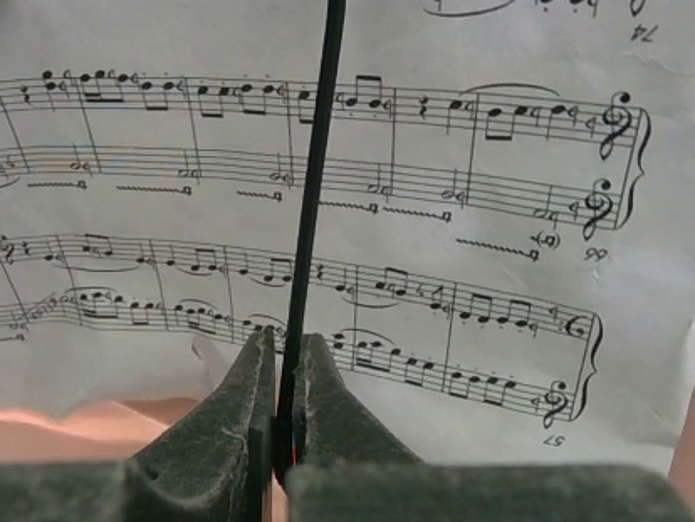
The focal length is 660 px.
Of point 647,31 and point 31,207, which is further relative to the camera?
point 31,207

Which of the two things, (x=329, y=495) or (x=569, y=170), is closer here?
(x=329, y=495)

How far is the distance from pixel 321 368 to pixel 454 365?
0.170 ft

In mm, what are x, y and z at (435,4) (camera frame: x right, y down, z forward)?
(16, -46, 119)

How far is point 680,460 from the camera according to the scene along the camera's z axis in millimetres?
155

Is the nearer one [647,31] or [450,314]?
[647,31]

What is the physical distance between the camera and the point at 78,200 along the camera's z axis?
16.1 cm

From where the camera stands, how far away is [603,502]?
0.033 m

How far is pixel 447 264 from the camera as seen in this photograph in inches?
5.69

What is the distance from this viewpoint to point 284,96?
0.457 ft

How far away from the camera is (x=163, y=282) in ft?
0.556

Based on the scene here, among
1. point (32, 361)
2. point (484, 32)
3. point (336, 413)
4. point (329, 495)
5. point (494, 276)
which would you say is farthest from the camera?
point (32, 361)

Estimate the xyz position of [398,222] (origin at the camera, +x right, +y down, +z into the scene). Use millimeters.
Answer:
(11, -8, 143)

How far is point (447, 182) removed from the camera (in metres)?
0.136

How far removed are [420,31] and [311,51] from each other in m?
0.023

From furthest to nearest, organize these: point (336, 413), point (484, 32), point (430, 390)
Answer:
point (430, 390)
point (484, 32)
point (336, 413)

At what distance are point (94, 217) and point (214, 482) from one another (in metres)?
0.111

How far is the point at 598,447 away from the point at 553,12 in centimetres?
10.1

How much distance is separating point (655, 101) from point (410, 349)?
0.250 feet

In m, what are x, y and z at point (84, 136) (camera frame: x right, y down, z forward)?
(-0.061, -0.029, 0.151)

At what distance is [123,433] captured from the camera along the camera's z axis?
19.8cm

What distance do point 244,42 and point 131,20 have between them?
24mm

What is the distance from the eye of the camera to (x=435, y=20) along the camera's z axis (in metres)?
0.120
